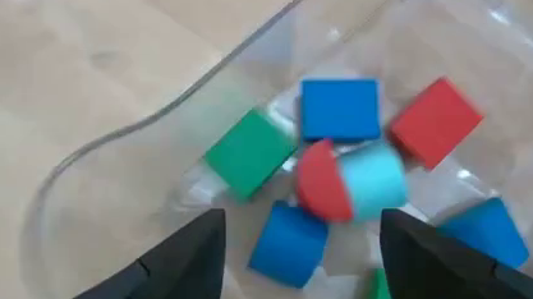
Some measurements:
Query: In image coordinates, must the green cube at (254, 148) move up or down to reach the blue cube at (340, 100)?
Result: up
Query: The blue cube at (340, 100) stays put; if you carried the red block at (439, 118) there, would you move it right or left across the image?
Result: left
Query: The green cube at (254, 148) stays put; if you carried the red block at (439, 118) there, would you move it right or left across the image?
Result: left
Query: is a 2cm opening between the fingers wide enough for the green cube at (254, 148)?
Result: no
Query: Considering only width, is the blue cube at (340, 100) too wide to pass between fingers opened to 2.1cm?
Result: yes
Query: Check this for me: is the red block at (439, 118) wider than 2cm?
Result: yes
